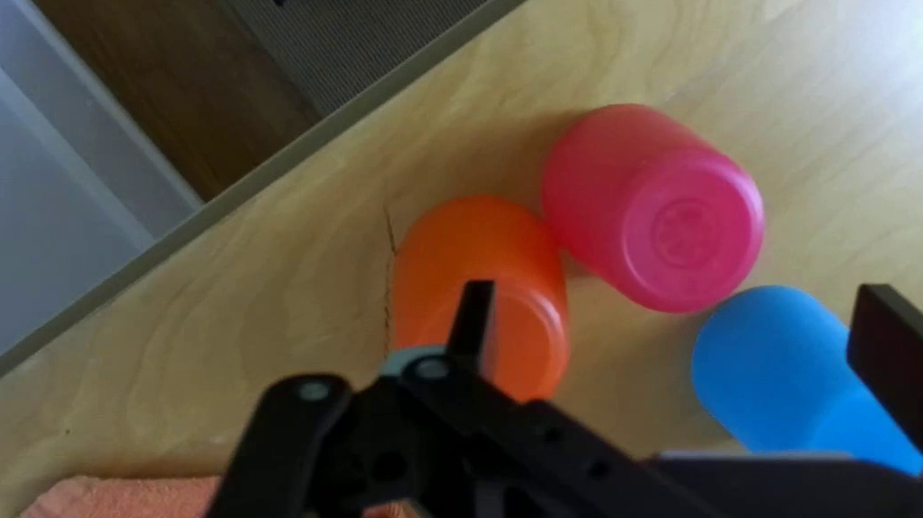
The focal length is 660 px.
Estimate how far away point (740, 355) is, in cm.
28.4
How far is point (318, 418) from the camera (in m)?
0.100
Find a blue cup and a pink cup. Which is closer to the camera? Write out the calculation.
Blue cup: at (781, 391), depth ≈ 25.5 cm
Pink cup: at (653, 205), depth ≈ 20.5 cm
Comparison: 20.5 < 25.5
Answer: pink cup
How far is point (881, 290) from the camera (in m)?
0.149
